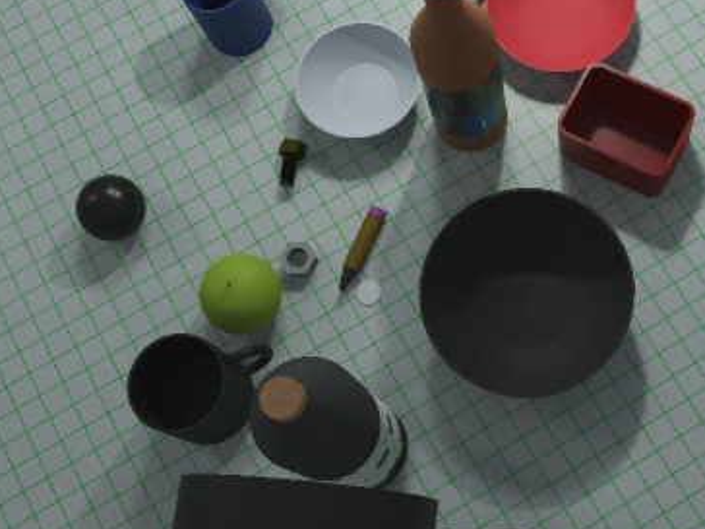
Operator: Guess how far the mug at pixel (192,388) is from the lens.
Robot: about 45.5 inches
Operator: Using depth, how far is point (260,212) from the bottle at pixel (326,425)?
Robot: about 15.4 inches
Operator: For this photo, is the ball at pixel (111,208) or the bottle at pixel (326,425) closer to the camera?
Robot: the bottle
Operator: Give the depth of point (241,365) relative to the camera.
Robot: about 45.0 inches
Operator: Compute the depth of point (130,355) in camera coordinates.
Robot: about 46.5 inches
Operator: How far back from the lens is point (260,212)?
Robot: about 47.1 inches
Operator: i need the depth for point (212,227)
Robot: about 47.3 inches
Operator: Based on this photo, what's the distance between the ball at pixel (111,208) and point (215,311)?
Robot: about 6.0 inches
